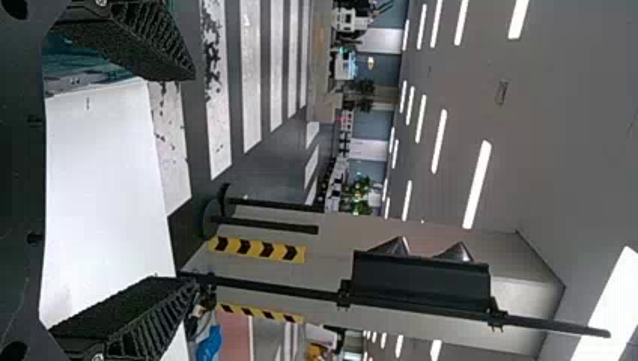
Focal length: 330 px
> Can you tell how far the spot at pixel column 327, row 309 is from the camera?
2.67m
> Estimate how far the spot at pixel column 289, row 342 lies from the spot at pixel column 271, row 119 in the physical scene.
5.54m
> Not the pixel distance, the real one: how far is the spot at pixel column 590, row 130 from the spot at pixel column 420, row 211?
5.12m
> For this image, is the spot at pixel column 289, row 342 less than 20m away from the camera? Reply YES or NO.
YES
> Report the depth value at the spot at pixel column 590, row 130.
2.22m
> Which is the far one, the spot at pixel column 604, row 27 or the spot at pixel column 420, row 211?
the spot at pixel column 420, row 211
